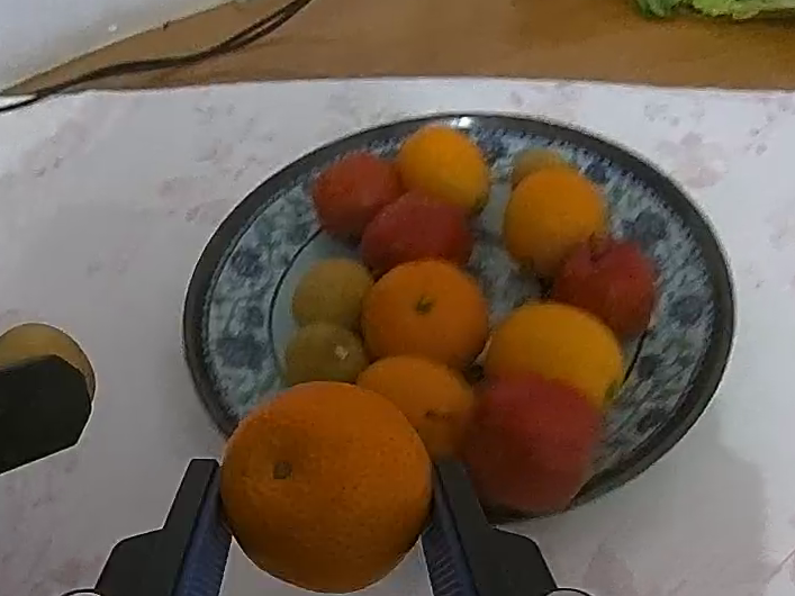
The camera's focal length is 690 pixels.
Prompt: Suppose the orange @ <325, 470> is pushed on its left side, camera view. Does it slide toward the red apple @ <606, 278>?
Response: yes

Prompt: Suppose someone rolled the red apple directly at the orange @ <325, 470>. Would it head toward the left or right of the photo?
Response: left

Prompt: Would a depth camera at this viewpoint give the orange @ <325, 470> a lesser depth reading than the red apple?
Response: yes

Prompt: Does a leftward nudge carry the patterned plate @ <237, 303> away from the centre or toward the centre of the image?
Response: away from the centre

